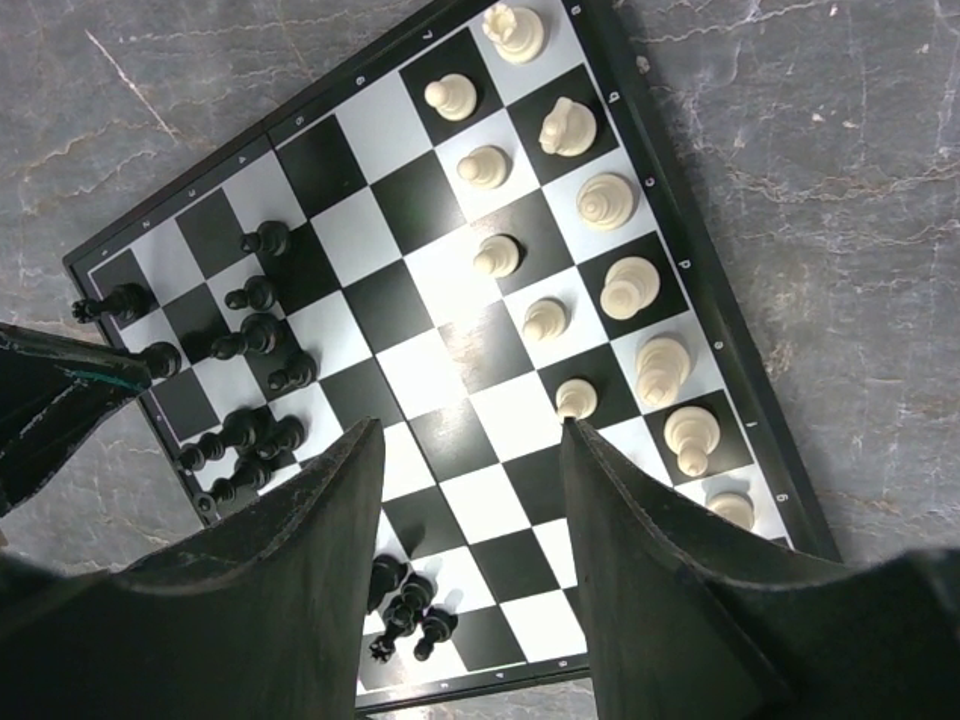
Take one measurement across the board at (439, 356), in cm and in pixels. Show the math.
True size ≈ 27.9 cm
Opposite edges: (314, 84), (585, 672)
Apparent size = √((585 - 314)² + (672 - 84)²) = 647 px
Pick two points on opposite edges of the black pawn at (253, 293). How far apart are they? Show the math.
True size ≈ 2.0 cm
Opposite edges: (227, 293), (275, 293)
Apparent size = 275 - 227 = 48 px
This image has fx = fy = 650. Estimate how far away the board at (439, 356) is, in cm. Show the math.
Distance = focal length × true size / apparent size = 650 × 27.9 / 647 = 28.0 cm
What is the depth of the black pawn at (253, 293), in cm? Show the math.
Distance = focal length × true size / apparent size = 650 × 2.0 / 48 = 27.1 cm
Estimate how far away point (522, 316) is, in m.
0.256
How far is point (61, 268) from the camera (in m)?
0.348
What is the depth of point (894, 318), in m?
0.230
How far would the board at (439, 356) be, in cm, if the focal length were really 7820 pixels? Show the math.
Distance = focal length × true size / apparent size = 7820 × 27.9 / 647 = 337.2 cm
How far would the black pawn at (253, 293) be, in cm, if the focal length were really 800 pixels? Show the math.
Distance = focal length × true size / apparent size = 800 × 2.0 / 48 = 33.3 cm
